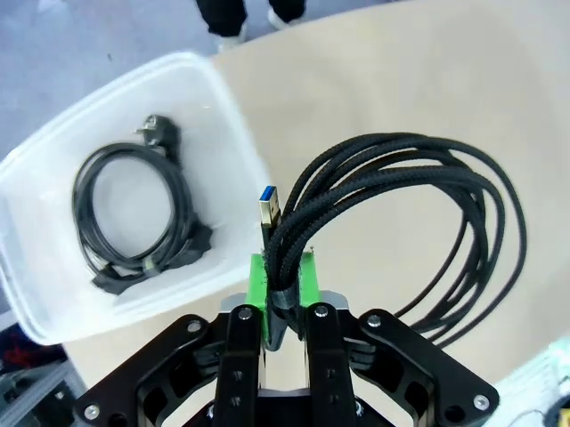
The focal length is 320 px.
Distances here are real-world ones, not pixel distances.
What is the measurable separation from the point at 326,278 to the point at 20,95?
1.82 meters

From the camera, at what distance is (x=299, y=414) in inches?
2.92

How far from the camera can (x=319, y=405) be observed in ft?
0.24

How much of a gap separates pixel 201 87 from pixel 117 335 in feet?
1.13

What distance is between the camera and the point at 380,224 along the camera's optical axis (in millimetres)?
377

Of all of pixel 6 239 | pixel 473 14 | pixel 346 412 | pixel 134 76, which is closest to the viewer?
pixel 346 412

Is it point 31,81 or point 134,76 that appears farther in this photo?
point 31,81

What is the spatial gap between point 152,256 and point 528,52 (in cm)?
60.7

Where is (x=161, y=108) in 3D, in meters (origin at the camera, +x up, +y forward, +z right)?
(0.122, 0.327, -0.137)

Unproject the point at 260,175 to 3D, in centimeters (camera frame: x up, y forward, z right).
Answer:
(3.5, 26.3, -2.0)

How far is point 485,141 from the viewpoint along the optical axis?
367mm

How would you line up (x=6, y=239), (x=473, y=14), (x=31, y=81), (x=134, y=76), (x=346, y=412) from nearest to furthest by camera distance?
(x=346, y=412) < (x=134, y=76) < (x=6, y=239) < (x=473, y=14) < (x=31, y=81)

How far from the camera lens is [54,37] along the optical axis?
3.859 ft

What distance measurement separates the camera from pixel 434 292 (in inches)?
15.20

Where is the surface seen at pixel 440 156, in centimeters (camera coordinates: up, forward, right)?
(2.9, 13.5, 7.2)

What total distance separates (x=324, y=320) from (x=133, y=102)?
0.960 feet

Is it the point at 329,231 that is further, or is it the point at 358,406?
the point at 329,231

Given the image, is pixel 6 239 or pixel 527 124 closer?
pixel 6 239

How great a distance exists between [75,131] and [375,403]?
0.52m

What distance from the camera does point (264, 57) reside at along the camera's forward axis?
35.7 cm

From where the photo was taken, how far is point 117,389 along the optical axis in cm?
7.7

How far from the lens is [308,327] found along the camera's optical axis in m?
0.11

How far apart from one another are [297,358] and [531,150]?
446 millimetres
